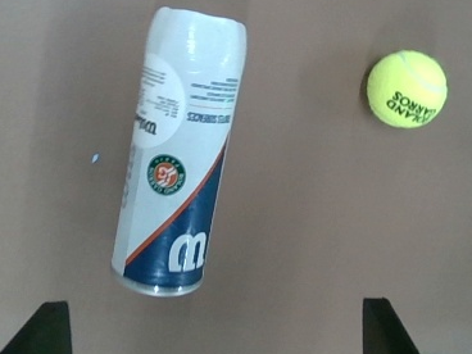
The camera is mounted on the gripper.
I'm wondering whether the can is less wide than 1.4in. Answer yes or no. no
Longest visible extent of the can? 8.3in
Tell me the distance from the camera to the can. 13.6in
